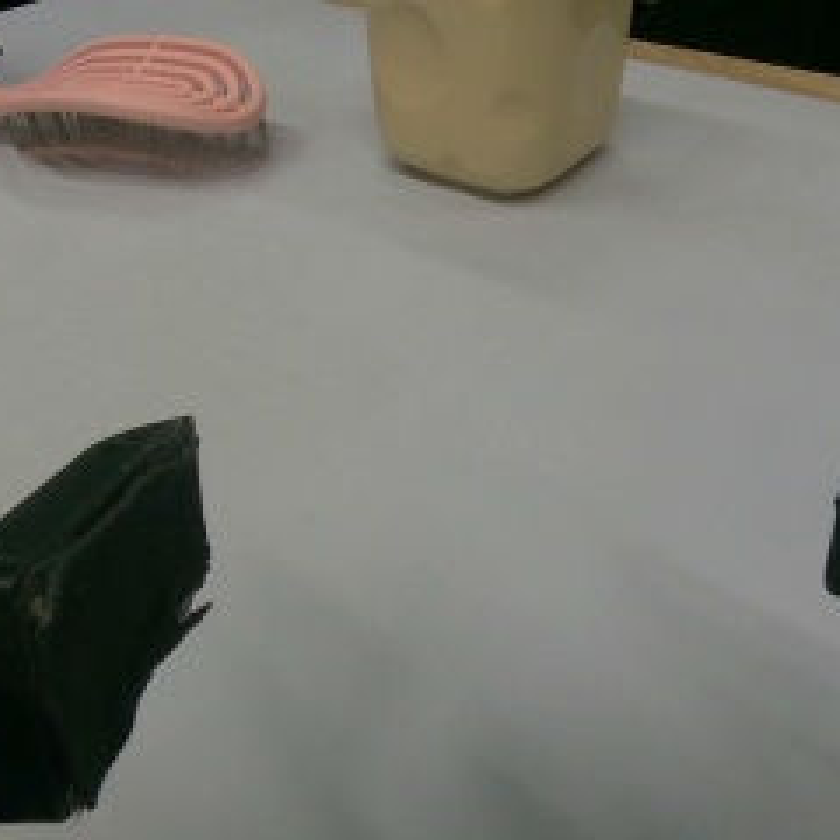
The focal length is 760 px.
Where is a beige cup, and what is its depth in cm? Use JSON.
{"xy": [495, 68], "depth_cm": 26.1}
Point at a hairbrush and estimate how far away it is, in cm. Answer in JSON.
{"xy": [148, 99], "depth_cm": 30.8}
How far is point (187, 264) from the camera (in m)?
0.27
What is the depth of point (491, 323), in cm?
24.0
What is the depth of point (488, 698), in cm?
14.9
